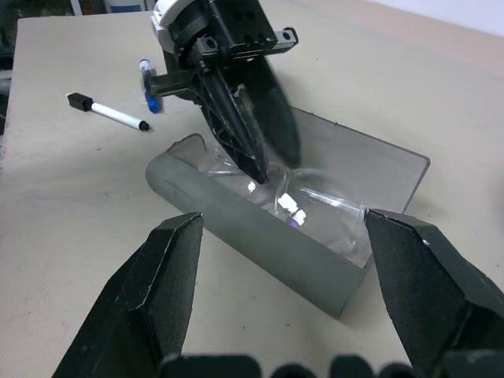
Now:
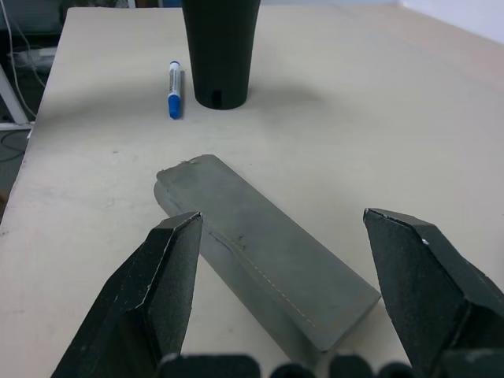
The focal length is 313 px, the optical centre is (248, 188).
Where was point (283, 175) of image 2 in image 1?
hidden
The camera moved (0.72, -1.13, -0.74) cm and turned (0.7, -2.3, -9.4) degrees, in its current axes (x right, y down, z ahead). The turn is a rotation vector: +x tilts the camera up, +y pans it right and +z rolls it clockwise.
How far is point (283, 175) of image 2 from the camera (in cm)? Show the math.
Match in image 1: hidden, so can't triangulate
Estimated depth ≈ 25.3 cm
